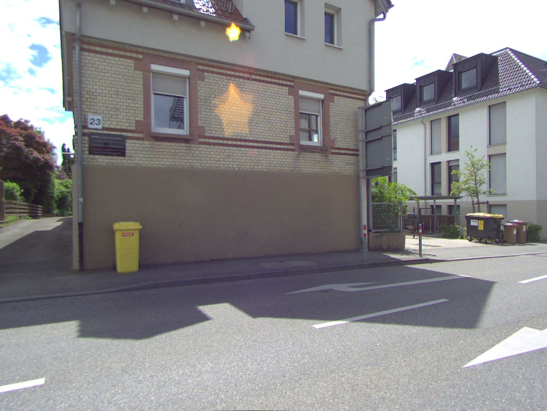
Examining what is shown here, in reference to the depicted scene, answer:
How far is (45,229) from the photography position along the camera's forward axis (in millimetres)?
11521

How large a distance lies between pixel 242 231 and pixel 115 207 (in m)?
3.37

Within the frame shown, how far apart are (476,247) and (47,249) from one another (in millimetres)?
14512

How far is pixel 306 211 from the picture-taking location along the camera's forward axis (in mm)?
10526

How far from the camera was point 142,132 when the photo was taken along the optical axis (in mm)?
8121

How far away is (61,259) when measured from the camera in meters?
7.93

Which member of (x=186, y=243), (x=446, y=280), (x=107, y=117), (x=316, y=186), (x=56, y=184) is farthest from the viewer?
(x=56, y=184)

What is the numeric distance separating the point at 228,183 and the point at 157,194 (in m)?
1.92

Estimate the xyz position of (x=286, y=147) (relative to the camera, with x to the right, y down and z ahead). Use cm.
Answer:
(38, -168, 1021)

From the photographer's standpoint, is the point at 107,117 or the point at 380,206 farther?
the point at 380,206

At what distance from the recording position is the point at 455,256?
36.5 ft

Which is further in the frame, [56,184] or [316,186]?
[56,184]

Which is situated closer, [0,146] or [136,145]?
[136,145]

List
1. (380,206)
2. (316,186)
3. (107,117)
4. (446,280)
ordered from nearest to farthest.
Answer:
(446,280) < (107,117) < (316,186) < (380,206)

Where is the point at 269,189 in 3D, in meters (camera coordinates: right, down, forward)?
(-0.12, -0.44, 9.83)

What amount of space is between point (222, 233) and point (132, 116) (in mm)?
3597

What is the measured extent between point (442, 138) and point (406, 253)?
52.0 ft

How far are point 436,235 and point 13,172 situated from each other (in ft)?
95.0

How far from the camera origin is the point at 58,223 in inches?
522

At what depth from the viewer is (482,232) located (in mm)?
16375

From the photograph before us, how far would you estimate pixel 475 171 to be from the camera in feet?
70.2

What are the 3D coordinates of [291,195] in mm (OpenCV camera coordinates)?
(530, -292, 10253)

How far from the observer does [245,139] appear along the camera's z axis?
953 centimetres
